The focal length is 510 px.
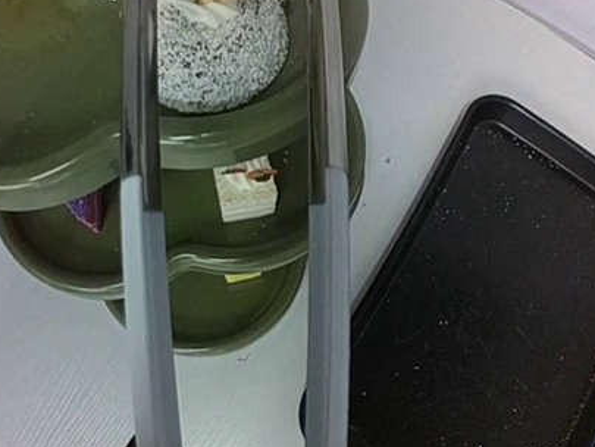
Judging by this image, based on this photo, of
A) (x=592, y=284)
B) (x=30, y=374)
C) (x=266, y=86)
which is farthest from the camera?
(x=592, y=284)

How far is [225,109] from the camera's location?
0.154m

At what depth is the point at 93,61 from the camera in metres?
0.159

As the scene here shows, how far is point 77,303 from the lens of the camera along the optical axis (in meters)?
0.371

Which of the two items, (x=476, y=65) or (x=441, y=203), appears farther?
(x=476, y=65)

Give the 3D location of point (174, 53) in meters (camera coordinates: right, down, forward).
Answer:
(-0.035, -0.049, 0.136)

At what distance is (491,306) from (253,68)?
326 millimetres

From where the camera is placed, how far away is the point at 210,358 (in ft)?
1.212

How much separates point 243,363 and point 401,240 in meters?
0.152

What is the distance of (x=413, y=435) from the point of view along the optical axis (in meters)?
0.362

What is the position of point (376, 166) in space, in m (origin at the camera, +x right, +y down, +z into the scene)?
(0.068, -0.048, 0.425)

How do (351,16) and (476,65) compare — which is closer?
(351,16)

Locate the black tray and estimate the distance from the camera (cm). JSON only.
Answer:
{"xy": [510, 327], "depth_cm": 39.2}

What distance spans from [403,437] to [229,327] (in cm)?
15.9

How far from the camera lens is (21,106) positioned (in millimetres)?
152

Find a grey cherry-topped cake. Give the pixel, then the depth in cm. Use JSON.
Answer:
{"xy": [219, 31], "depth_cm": 13.3}

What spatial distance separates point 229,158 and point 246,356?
252 mm

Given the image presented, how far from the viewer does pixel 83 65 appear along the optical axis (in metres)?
0.158

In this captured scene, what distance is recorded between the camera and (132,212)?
0.212ft
